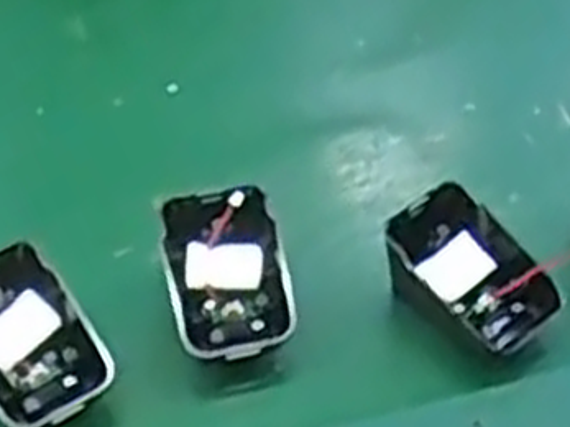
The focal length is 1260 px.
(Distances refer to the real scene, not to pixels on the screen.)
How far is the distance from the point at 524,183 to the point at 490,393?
119 millimetres

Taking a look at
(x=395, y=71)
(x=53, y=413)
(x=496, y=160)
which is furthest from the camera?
(x=395, y=71)

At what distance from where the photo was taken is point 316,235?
21.24 inches

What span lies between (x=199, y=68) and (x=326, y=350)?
19.1cm

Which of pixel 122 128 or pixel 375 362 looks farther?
pixel 122 128

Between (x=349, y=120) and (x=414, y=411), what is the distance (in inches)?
6.66

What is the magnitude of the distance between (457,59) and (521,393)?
207 mm

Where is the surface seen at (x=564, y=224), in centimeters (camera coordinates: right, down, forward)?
(12.2, 0.5, 54.3)

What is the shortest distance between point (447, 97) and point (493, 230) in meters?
0.116

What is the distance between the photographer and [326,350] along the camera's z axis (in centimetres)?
49.5

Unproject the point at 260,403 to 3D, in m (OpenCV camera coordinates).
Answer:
(-0.009, 0.072, 0.482)

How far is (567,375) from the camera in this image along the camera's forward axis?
1.579ft

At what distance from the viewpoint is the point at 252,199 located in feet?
1.636

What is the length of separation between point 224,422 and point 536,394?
117 mm

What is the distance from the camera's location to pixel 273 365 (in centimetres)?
49.3

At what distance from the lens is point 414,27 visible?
0.645 metres

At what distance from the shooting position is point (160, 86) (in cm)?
62.0

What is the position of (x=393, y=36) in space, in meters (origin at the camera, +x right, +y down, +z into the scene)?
(0.055, -0.091, 0.641)

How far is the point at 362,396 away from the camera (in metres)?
0.476

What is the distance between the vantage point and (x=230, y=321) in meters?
0.493

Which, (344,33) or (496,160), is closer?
(496,160)

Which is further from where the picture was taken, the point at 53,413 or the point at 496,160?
the point at 496,160

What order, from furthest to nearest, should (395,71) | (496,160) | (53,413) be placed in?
(395,71)
(496,160)
(53,413)
